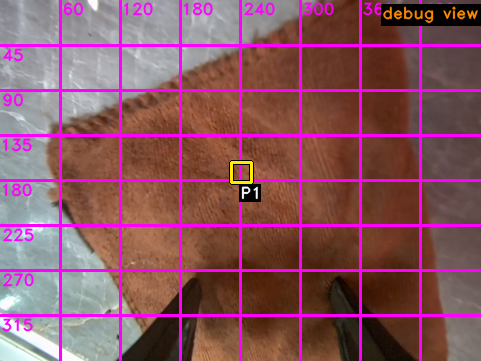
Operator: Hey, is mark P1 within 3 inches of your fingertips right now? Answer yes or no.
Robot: yes
